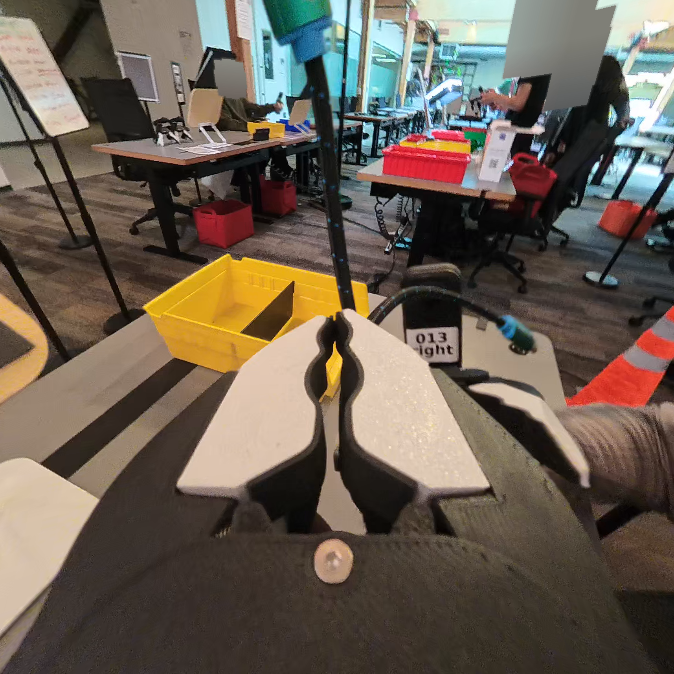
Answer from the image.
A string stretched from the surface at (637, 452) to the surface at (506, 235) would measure 11 ft.
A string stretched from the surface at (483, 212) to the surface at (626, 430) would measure 7 ft.
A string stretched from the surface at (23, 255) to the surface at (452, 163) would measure 10 ft.
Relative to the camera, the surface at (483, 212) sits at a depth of 7 ft.
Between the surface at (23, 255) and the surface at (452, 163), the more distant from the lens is the surface at (23, 255).
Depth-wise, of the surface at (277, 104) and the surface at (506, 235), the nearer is the surface at (506, 235).
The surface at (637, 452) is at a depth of 1 ft.
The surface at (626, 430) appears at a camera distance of 1 ft.
